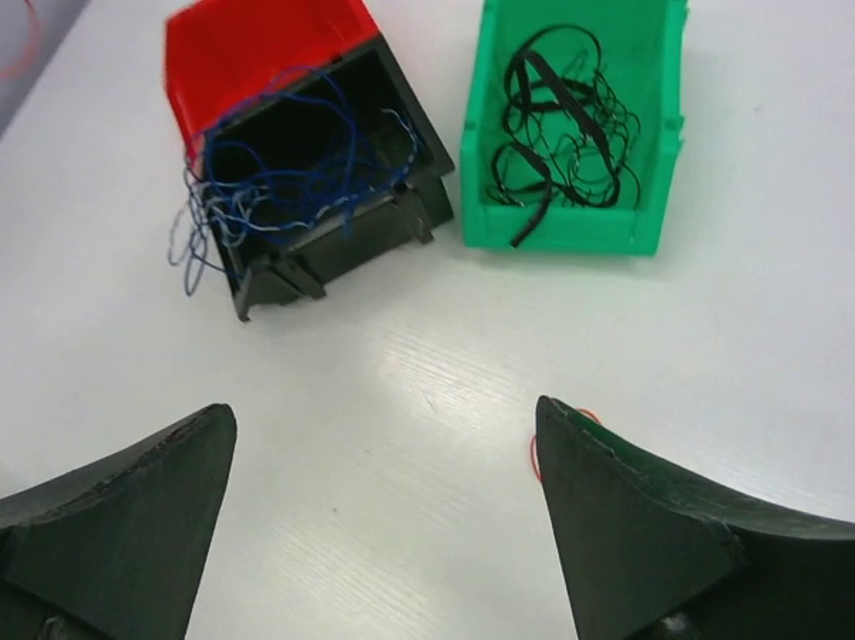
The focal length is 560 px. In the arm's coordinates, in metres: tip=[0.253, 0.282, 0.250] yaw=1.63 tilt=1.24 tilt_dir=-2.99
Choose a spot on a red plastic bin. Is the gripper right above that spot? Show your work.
Red plastic bin: pixel (231, 46)
Spot straight below the gripper: (489, 491)
Gap right in the picture ~ -0.181 m
Gap up in the picture ~ 0.358 m
Picture right, in the arm's axes = (cos(yaw), sin(yaw)) = (cos(1.63), sin(1.63)) = (-0.059, 0.998)
Picture up, in the arm's axes = (-sin(yaw), cos(yaw)) = (-0.998, -0.059)
Move = gap right * picture right + gap up * picture up = -0.181 * (-0.059, 0.998) + 0.358 * (-0.998, -0.059) = (-0.347, -0.202) m
New position = tip + move = (0.253, 0.282) + (-0.347, -0.202) = (-0.094, 0.080) m
Distance to move = sqrt((-0.347)**2 + (-0.202)**2) = 0.402 m
Lined up (within 0.02 m)? 0.402 >= 0.02, so no
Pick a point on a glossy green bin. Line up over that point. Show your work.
Glossy green bin: pixel (638, 32)
Spot straight below the gripper: (489, 491)
Gap right in the picture ~ 0.125 m
Gap up in the picture ~ 0.290 m
Picture right, in the arm's axes = (cos(yaw), sin(yaw)) = (cos(1.63), sin(1.63)) = (-0.059, 0.998)
Picture up, in the arm's axes = (-sin(yaw), cos(yaw)) = (-0.998, -0.059)
Move = gap right * picture right + gap up * picture up = 0.125 * (-0.059, 0.998) + 0.290 * (-0.998, -0.059) = (-0.297, 0.108) m
New position = tip + move = (0.253, 0.282) + (-0.297, 0.108) = (-0.044, 0.390) m
Distance to move = sqrt((-0.297)**2 + 0.108**2) = 0.316 m
Lined up to begin with (within 0.02 m)? 0.316 >= 0.02, so no
